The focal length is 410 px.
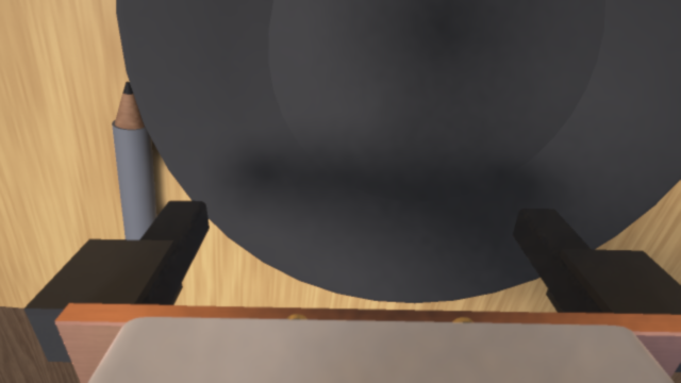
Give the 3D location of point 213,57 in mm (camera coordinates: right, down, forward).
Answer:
(-55, -58, 175)

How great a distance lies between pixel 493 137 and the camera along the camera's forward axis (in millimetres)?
203

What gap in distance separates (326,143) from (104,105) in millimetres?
109

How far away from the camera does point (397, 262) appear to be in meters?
0.226

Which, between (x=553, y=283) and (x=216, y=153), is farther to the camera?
(x=216, y=153)

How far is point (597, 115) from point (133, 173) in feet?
0.739

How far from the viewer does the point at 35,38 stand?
0.596 ft

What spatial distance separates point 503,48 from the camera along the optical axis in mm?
181

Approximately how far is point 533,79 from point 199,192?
0.166 metres

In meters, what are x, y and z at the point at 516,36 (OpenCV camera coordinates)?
(0.078, -0.068, 0.179)

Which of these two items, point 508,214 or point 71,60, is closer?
point 71,60

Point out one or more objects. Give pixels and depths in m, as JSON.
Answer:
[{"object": "marker", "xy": [134, 167], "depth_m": 0.196}, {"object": "plate", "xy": [409, 129], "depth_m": 0.200}]

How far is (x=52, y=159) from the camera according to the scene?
21.1 cm

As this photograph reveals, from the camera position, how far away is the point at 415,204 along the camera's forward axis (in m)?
0.221

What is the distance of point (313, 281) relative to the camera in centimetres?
22.1

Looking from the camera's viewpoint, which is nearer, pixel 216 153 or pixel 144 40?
pixel 144 40

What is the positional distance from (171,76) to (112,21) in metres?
0.039

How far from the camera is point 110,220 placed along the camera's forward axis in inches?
9.05
